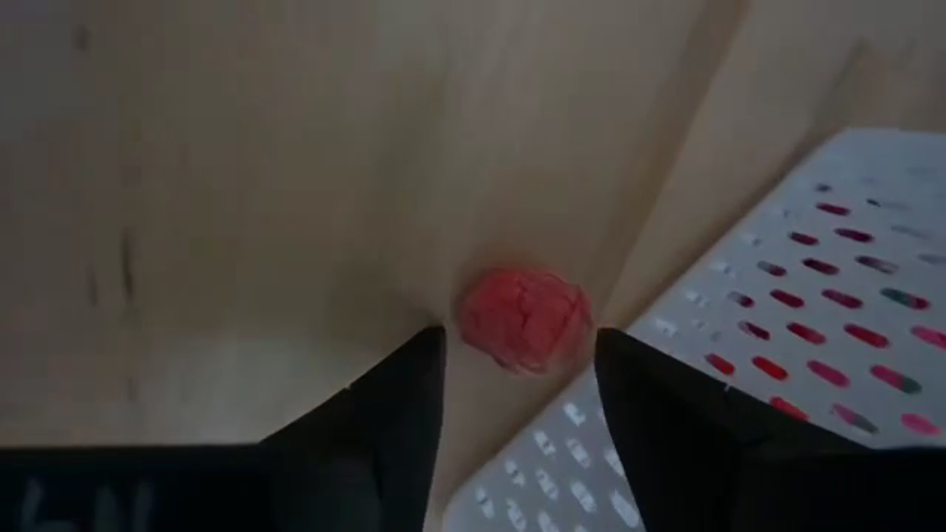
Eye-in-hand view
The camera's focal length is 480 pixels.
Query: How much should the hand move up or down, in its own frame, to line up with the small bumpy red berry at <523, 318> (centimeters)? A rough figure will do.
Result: 1 centimeter up
